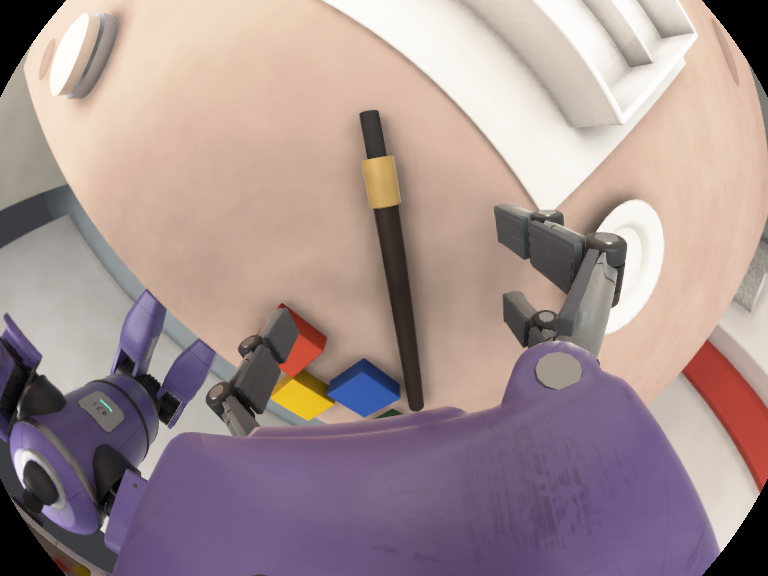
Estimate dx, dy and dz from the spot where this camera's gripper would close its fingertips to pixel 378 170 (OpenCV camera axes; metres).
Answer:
(-0.008, -0.072, -0.008)

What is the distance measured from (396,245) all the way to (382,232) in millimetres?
12

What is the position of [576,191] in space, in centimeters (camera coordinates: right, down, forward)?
(15.2, -7.6, 15.5)

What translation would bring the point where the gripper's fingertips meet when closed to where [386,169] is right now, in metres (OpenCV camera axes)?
(-0.004, -0.073, -0.008)

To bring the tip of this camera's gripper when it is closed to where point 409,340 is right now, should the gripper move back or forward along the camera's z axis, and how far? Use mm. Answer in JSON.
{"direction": "forward", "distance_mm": 50}

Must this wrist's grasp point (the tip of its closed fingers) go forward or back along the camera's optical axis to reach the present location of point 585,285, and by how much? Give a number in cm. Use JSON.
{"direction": "back", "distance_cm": 10.1}

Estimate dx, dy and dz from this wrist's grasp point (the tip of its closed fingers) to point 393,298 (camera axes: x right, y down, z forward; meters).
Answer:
(0.002, 0.003, 0.034)

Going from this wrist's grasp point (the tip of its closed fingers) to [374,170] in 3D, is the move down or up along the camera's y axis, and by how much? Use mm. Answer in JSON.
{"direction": "up", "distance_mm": 72}

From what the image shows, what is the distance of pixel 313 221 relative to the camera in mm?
172

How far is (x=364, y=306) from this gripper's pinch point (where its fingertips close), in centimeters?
6.0

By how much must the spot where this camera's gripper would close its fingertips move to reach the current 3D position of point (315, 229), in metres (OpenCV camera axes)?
(-0.053, -0.046, 0.027)

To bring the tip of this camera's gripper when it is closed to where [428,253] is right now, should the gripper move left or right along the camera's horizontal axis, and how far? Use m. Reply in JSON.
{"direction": "right", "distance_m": 0.027}

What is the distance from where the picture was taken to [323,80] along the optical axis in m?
0.13

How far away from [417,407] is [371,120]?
0.25m

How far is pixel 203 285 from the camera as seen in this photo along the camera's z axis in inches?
7.68

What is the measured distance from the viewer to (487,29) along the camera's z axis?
0.10 meters

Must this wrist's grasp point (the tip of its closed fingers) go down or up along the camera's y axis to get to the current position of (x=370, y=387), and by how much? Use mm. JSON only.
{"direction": "down", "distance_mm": 84}

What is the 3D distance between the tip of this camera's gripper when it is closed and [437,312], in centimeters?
7.1

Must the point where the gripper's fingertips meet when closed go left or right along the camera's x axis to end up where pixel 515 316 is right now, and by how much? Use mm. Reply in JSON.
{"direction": "right", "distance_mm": 67}
